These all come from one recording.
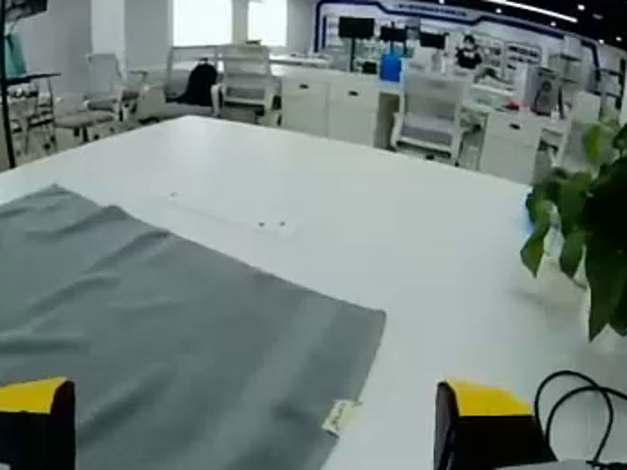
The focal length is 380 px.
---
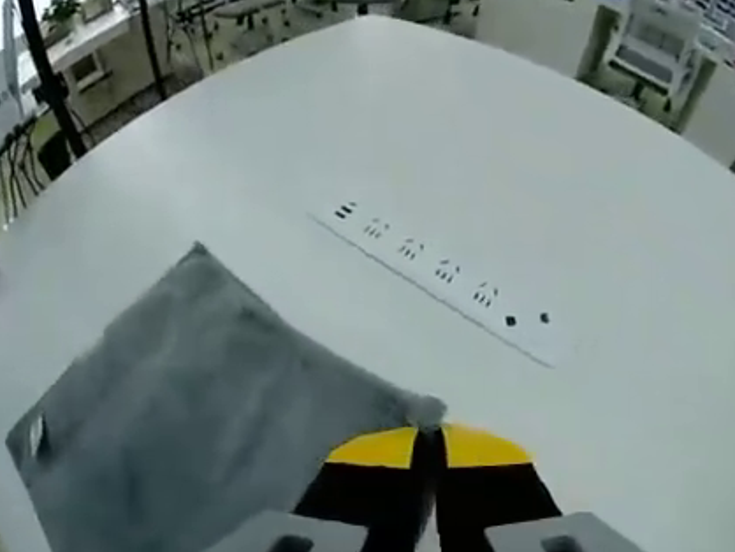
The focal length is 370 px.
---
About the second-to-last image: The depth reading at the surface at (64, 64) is 3.94 meters.
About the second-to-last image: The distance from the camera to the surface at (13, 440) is 0.06 meters.
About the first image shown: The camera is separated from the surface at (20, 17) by 1.36 meters.
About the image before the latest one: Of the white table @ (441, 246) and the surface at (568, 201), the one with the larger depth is the white table @ (441, 246).
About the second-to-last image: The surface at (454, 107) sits 2.55 meters from the camera.
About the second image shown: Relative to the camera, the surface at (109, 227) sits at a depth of 0.40 meters.
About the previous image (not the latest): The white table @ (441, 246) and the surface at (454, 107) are 2.30 meters apart.
